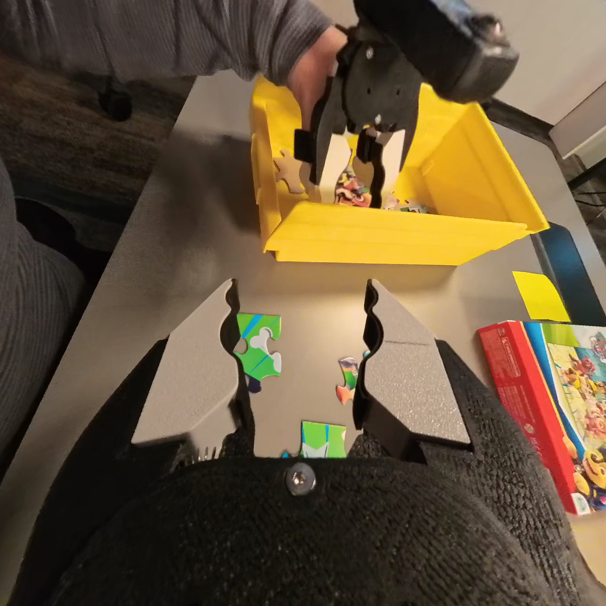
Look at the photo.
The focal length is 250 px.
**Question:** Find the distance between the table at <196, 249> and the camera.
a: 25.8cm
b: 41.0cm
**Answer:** a

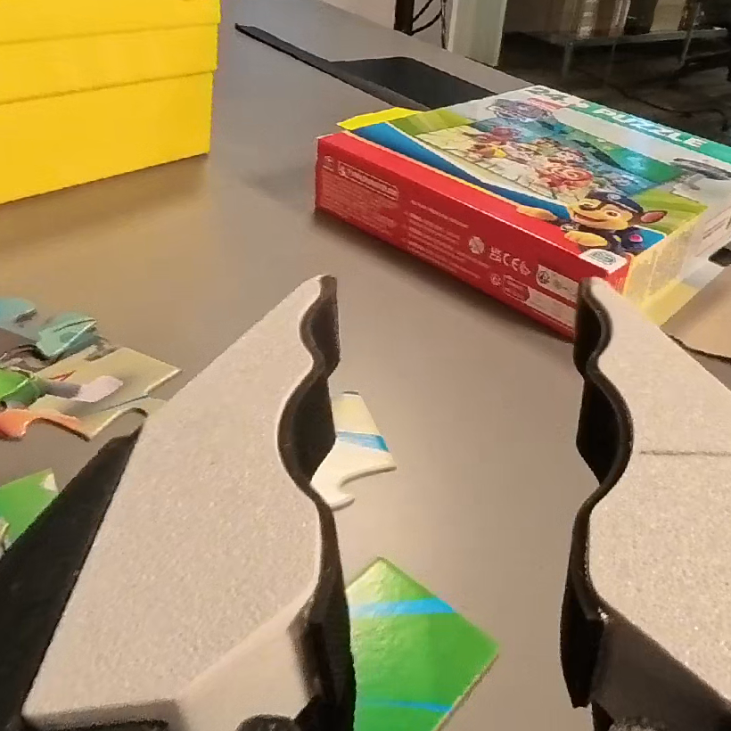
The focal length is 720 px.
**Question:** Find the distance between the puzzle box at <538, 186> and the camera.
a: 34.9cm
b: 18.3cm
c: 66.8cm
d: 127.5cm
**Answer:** a

